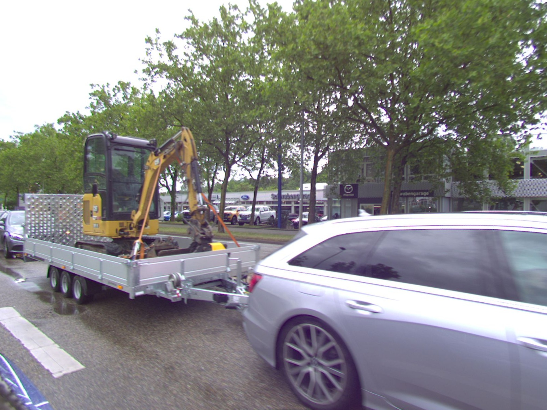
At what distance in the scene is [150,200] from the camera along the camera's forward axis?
4.90 meters

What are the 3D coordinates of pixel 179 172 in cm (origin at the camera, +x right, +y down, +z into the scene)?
(-135, -46, 494)

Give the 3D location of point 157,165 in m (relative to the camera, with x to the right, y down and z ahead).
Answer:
(-1.88, -0.62, 5.59)

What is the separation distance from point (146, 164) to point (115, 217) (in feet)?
3.94

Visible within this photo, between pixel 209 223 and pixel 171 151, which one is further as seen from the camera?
pixel 171 151

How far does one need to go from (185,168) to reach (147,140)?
6.88 ft

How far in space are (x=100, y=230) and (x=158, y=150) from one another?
1.80 m

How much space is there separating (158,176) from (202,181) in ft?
4.07

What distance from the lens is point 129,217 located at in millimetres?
6123

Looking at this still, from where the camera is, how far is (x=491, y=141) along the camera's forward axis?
15832 mm

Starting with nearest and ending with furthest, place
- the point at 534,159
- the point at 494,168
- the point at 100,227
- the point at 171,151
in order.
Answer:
the point at 171,151, the point at 100,227, the point at 494,168, the point at 534,159

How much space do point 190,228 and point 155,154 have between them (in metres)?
1.64

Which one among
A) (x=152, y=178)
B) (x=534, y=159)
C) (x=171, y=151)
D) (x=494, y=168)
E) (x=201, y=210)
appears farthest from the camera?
(x=534, y=159)

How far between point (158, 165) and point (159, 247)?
71.8 inches

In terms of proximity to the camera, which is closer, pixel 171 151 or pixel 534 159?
pixel 171 151

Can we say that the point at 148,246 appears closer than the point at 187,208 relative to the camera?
No

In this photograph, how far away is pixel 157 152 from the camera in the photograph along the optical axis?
5.60 meters

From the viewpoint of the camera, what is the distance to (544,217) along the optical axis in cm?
180

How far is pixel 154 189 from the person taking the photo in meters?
5.88

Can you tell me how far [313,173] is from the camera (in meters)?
24.6

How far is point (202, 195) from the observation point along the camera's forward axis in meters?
4.88

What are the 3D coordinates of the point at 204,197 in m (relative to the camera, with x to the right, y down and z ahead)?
(-0.98, -0.11, 4.90)

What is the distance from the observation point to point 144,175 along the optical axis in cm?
585
